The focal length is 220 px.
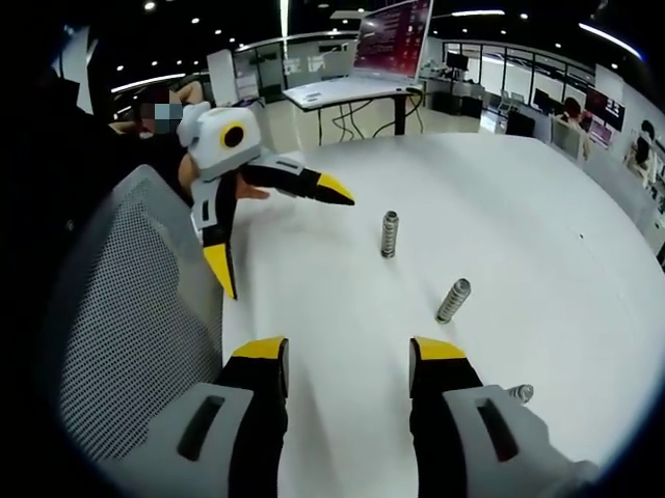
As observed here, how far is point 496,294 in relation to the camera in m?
0.197

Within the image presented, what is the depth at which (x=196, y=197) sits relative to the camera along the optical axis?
190 mm

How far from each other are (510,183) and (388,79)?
380mm

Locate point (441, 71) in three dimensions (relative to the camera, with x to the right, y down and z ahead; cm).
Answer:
(226.4, -394.0, 345.8)

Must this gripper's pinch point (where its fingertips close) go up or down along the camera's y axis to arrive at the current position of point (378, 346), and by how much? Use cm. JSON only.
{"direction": "down", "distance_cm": 2.9}

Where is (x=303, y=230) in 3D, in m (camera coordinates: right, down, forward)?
(-0.051, -0.018, 0.296)

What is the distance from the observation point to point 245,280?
243 mm

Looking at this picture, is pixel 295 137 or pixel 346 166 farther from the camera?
pixel 295 137

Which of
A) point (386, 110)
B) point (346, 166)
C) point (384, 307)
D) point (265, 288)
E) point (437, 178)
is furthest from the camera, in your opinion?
point (386, 110)

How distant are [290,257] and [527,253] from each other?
0.325m

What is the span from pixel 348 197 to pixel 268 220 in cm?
14.4

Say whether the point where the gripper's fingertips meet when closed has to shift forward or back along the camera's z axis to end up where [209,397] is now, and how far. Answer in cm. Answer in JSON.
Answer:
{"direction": "back", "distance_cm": 7.4}

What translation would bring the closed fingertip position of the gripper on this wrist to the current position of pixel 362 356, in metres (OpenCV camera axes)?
(0.014, 0.036, 0.048)

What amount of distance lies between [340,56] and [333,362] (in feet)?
18.986

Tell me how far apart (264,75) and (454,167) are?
5.740m

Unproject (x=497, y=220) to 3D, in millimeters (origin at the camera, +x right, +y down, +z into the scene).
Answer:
(242, -37, 280)

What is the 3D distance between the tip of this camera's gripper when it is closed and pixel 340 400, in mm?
70

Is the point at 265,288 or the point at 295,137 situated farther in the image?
the point at 295,137

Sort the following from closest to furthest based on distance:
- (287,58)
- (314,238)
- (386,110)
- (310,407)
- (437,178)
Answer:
(310,407), (314,238), (437,178), (386,110), (287,58)

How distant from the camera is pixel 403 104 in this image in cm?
57.7

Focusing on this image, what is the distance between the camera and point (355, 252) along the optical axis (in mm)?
260

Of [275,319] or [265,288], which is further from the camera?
[265,288]

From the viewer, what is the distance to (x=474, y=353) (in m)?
0.158

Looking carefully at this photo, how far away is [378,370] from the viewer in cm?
16.3

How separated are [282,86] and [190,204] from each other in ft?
18.554

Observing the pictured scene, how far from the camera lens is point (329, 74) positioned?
4095mm

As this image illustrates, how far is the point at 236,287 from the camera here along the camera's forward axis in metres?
0.237
